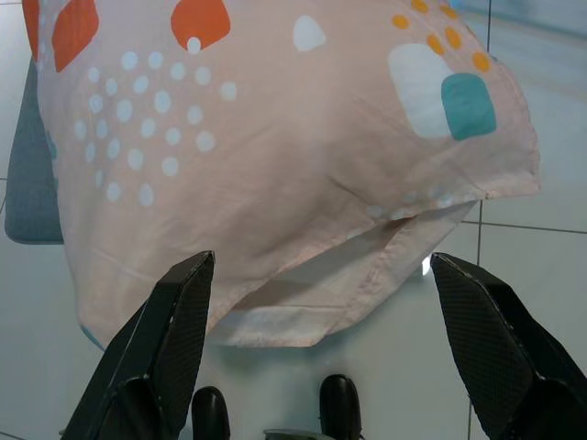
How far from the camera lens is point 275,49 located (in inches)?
10.89

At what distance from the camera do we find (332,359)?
0.746 m

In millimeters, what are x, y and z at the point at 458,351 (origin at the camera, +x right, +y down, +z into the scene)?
(44, 34, 100)

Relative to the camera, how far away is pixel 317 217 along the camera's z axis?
0.994ft

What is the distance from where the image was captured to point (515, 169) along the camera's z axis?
12.57 inches

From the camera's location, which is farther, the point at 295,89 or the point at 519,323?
the point at 295,89

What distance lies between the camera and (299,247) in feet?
1.032

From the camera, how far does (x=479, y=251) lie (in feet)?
2.295

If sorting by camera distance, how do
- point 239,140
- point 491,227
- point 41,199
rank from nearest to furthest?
point 239,140 → point 41,199 → point 491,227

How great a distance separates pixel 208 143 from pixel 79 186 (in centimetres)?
12.1

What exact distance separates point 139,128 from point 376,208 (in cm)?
19.9

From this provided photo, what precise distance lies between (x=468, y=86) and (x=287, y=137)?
0.150 meters

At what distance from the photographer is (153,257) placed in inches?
10.75

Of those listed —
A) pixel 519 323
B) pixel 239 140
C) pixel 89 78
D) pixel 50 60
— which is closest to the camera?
pixel 519 323

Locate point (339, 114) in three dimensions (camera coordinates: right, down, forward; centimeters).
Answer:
(3.5, -8.1, 27.5)

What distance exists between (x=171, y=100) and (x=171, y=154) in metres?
0.043

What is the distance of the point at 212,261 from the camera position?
0.115 meters

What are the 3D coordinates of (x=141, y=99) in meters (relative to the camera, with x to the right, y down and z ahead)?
(-0.115, -0.095, 0.285)

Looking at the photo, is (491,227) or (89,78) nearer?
(89,78)

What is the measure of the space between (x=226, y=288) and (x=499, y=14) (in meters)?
0.941

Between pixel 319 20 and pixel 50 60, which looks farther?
pixel 50 60

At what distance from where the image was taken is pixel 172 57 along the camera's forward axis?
285 millimetres
